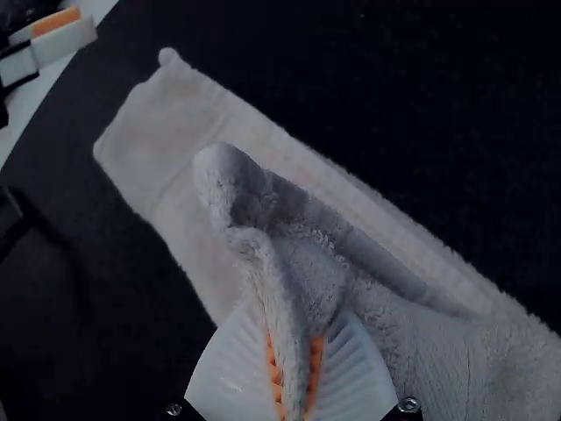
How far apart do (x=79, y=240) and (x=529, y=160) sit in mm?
310

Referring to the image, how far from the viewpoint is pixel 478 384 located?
154mm

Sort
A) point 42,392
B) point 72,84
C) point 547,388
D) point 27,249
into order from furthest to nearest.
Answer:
1. point 72,84
2. point 27,249
3. point 42,392
4. point 547,388

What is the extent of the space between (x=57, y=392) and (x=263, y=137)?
9.46 inches

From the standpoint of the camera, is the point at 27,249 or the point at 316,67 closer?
the point at 316,67

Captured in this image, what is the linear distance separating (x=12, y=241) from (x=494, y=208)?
13.69 inches

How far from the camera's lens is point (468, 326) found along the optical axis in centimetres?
16.7

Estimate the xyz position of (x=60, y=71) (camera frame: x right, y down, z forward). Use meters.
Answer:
(-0.278, -0.182, 0.507)

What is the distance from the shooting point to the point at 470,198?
20.2cm

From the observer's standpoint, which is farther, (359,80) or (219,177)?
(359,80)

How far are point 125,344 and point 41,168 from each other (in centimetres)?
23.7

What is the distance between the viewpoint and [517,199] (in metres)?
0.19

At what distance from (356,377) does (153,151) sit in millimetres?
248

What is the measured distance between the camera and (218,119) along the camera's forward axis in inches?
11.59

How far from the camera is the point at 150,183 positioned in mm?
309

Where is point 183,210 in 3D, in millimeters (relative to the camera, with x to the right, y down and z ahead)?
(-61, -5, 284)

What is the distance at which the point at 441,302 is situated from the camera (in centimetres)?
19.0

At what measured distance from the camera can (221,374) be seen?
4.41 inches

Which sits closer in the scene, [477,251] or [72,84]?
[477,251]

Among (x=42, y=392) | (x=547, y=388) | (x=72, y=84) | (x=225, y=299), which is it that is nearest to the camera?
(x=547, y=388)

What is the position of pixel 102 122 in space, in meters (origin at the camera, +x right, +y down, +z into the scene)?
(-0.157, -0.083, 0.380)

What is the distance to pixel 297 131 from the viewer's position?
10.40 inches

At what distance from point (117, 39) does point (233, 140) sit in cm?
24.0
